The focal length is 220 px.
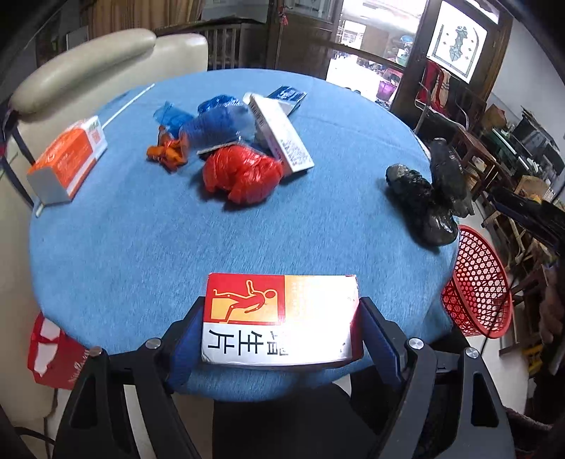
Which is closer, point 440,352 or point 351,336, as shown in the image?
point 440,352

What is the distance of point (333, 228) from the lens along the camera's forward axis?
0.21 metres

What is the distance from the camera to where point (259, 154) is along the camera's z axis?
0.20m

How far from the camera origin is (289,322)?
96 mm

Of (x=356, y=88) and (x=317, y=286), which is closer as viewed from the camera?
(x=317, y=286)

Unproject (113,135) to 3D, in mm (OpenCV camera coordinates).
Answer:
(-322, -204, 283)

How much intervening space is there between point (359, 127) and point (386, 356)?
41.5cm

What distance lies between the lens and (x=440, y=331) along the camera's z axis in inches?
7.59

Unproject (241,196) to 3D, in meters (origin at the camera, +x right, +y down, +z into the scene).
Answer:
(-0.037, -0.042, 0.191)

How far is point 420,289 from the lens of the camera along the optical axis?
0.593 feet

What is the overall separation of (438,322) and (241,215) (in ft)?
0.84

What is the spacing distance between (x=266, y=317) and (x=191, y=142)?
8.25 inches

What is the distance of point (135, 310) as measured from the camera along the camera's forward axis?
139 millimetres

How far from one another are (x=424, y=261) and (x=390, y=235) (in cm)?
5.1

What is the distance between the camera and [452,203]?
188 mm

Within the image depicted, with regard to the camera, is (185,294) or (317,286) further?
(185,294)

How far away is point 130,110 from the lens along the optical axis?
0.35m

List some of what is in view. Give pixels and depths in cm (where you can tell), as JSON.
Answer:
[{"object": "white box", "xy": [283, 138], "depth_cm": 21.7}, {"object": "orange wrapper", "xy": [166, 154], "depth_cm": 22.1}, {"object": "red bag", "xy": [244, 173], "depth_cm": 18.7}, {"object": "cream chair", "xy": [88, 60]}, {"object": "round blue table", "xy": [141, 240], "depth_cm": 17.6}]
